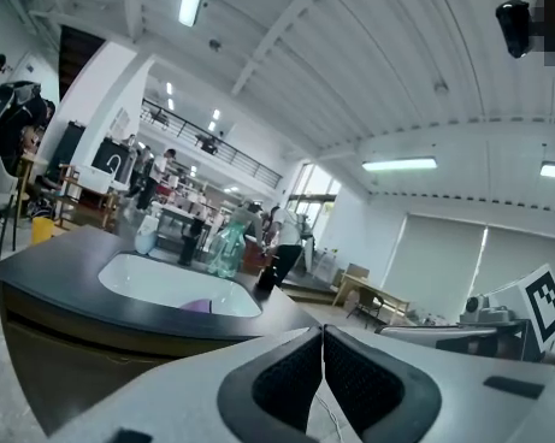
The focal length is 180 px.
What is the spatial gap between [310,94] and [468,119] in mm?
2005

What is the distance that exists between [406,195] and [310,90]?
3077mm

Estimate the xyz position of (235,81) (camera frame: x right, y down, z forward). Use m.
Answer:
(-0.744, -2.209, 2.561)

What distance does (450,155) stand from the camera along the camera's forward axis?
1.772 meters

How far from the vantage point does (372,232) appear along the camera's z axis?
13.145ft

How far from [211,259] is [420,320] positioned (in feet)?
11.978

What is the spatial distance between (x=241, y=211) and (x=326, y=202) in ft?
14.365

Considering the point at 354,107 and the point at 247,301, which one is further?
the point at 354,107

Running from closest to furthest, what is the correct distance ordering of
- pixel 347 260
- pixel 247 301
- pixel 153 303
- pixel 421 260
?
pixel 153 303 → pixel 247 301 → pixel 421 260 → pixel 347 260

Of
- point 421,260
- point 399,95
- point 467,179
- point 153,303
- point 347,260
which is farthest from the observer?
point 347,260

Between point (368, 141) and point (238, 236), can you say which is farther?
point (368, 141)

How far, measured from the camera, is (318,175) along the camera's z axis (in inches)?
200.50

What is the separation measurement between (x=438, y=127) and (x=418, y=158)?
473 millimetres

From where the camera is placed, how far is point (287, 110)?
2815 mm

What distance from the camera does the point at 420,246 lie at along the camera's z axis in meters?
3.011

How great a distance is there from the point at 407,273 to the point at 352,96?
3427 millimetres

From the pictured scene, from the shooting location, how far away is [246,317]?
448mm

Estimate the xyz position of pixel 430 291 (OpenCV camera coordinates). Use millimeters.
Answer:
(2878, 1343, 2550)

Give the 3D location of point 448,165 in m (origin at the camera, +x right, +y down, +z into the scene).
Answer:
(2.521, -0.927, 1.964)

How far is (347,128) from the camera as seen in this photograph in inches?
100.10

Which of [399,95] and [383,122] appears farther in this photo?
[383,122]

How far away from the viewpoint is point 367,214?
13.958 ft

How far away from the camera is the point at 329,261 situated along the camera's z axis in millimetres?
4494
